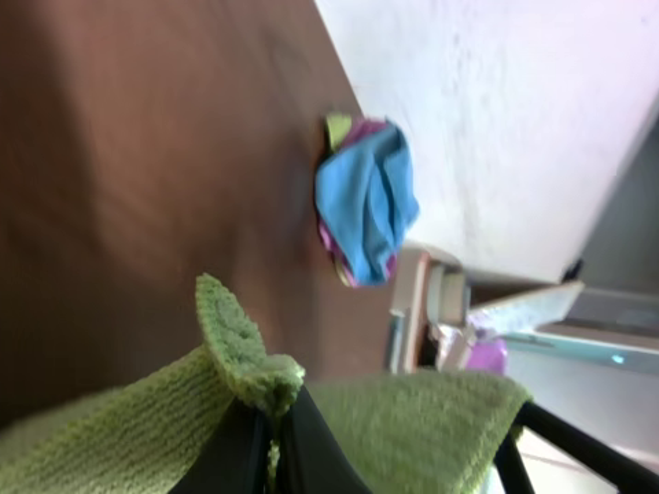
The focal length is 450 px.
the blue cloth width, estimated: 10.9 cm.
